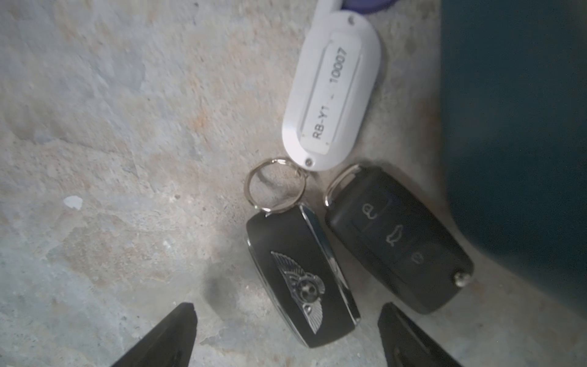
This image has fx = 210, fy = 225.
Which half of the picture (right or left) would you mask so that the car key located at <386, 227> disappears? Right
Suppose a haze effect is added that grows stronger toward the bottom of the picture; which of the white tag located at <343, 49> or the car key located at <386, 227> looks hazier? The car key
